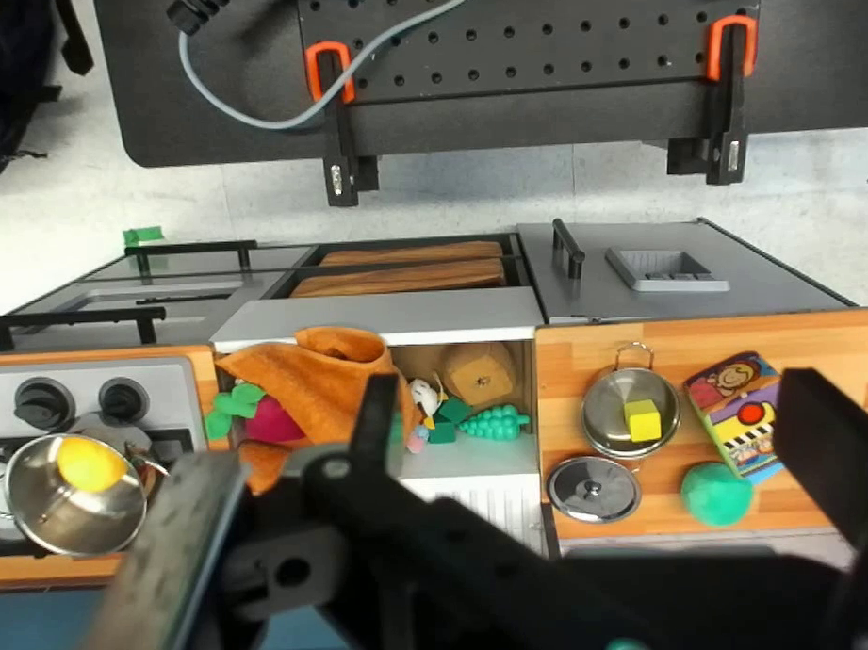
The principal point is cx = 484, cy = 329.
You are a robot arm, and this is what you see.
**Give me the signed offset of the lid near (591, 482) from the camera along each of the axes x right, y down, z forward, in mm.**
119, 168, 740

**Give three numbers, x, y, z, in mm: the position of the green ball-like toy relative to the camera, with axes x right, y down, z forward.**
236, 167, 687

